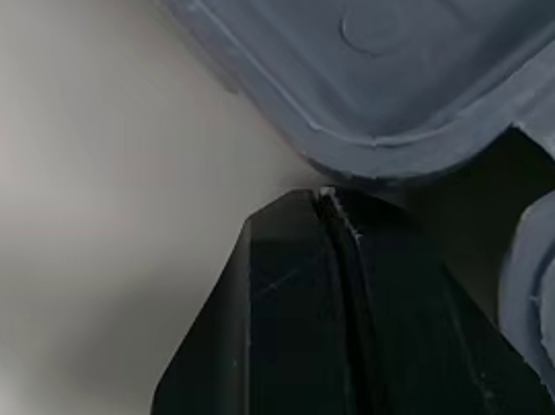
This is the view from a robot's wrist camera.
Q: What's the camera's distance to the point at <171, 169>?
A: 11.0 centimetres
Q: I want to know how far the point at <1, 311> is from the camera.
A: 11.1 centimetres
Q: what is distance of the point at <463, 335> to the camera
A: 6.7 centimetres
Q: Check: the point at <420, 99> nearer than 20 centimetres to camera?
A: yes
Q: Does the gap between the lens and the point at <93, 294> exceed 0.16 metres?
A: no
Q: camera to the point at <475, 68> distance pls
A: 10.3 centimetres
